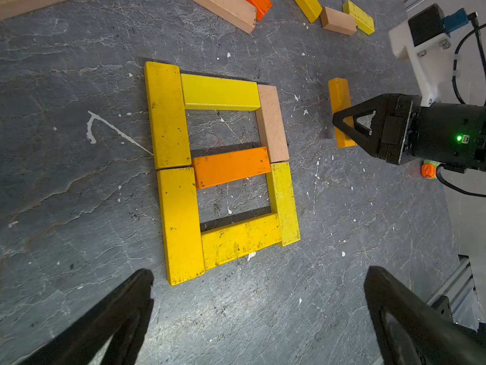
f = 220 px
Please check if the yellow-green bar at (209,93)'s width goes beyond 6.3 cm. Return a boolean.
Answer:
false
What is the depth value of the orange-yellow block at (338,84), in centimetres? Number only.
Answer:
30
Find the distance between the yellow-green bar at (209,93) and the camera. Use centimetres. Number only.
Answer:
22
